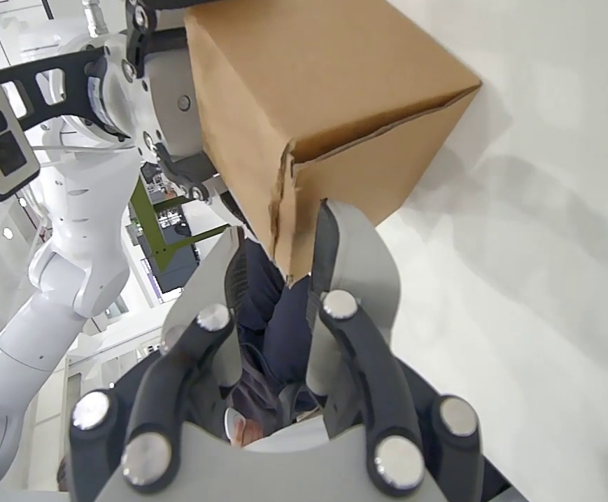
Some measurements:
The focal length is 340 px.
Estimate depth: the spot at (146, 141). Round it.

19 centimeters

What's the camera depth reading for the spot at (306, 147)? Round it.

10 centimeters

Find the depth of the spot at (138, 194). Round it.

94 centimeters

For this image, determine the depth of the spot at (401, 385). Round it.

7 centimeters

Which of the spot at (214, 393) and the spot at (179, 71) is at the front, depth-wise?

The spot at (214, 393)

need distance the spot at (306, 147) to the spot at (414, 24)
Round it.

8 centimeters

